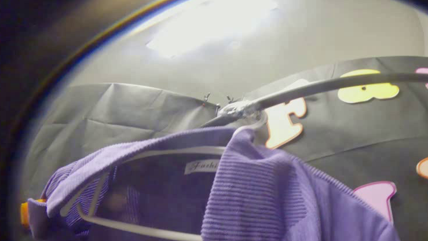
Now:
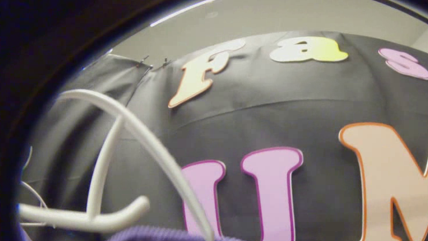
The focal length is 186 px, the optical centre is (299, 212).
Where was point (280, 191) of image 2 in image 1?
[384, 212]
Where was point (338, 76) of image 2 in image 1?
[400, 113]
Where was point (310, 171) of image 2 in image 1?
[401, 196]
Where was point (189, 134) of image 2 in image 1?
hidden
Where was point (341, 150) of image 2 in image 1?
[419, 178]
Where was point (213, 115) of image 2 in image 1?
[317, 158]
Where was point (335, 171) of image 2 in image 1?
[418, 194]
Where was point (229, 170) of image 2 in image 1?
hidden
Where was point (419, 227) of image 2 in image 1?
out of view
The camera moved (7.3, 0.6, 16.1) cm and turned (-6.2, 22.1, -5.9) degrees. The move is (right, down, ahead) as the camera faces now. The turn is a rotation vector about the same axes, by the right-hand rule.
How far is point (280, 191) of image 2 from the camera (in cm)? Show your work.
In image 1: (384, 212)
Lens distortion: too large to triangulate
Depth by eye: about 33.2 cm
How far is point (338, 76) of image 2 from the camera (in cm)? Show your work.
In image 1: (400, 113)
Lens distortion: too large to triangulate
Depth by eye: about 33.3 cm
